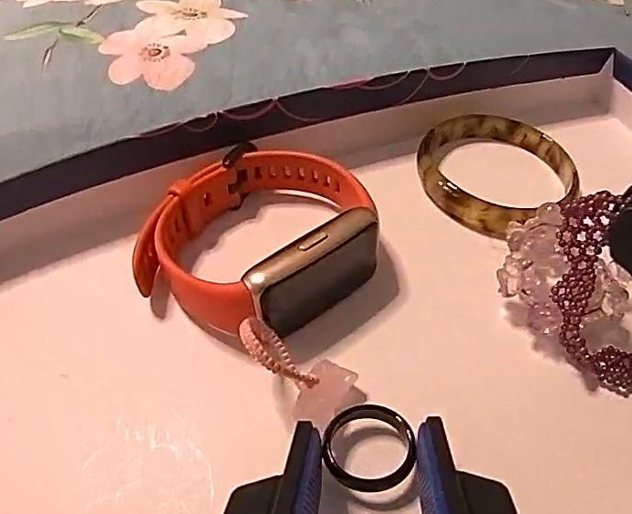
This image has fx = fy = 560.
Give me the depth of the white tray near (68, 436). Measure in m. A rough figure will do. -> 0.13 m.
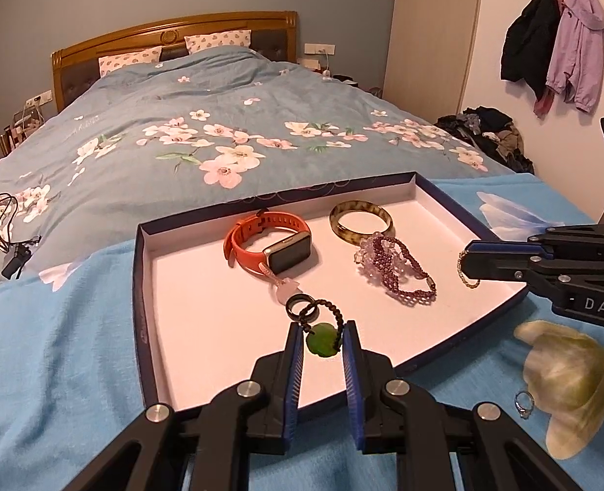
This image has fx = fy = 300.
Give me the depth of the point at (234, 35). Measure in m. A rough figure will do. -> 1.56 m.
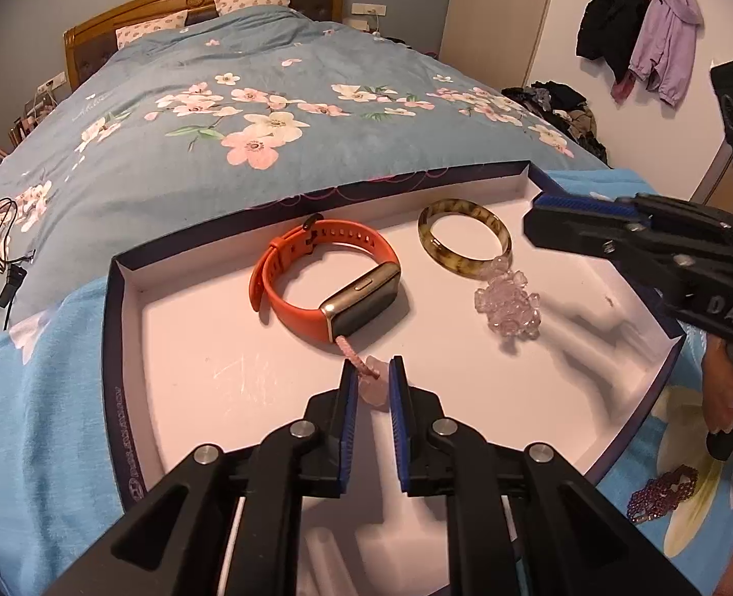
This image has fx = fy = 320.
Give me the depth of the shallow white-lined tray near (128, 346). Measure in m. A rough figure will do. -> 0.12 m.
